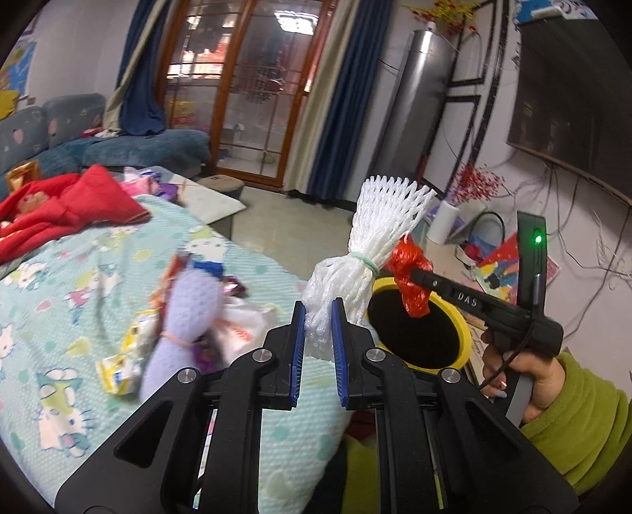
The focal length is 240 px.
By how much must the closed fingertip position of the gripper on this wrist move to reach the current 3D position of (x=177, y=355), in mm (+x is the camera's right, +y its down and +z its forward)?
(-115, 52, 36)

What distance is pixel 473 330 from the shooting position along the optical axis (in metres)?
0.57

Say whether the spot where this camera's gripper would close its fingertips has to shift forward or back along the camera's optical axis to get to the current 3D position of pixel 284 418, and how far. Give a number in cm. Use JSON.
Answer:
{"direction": "forward", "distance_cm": 6.1}

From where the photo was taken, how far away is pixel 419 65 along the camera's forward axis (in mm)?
1255

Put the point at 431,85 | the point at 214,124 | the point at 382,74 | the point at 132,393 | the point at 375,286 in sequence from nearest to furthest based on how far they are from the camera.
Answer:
1. the point at 132,393
2. the point at 375,286
3. the point at 431,85
4. the point at 382,74
5. the point at 214,124

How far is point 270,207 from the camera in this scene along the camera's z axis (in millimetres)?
1949

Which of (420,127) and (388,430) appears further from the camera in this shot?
(420,127)

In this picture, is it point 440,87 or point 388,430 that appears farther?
point 440,87

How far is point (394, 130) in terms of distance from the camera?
1560 mm

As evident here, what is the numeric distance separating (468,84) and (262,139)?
6.306ft

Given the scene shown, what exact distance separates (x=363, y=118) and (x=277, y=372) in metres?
2.12

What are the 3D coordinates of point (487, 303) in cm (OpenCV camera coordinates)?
(13.3, 4.0, 15.1)

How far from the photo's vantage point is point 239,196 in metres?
1.68

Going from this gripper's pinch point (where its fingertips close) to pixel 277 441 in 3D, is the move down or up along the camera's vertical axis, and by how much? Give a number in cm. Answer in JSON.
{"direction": "down", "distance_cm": 13.8}

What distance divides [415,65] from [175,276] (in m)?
1.95

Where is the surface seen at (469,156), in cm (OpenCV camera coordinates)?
(93.9, -58.3, 118.9)

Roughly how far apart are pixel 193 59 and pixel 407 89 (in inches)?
83.54

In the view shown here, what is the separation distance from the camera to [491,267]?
79.6 centimetres

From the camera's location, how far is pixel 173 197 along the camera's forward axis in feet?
2.21

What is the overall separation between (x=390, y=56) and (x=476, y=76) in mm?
815

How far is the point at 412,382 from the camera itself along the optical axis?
0.205ft

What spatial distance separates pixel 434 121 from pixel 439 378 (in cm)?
204.1

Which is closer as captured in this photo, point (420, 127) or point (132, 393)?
point (132, 393)

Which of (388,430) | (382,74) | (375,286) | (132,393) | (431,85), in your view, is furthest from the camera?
(382,74)

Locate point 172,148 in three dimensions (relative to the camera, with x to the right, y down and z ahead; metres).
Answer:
(-1.052, -0.759, 1.454)

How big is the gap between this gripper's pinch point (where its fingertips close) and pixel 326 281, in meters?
0.02

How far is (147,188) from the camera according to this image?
586mm
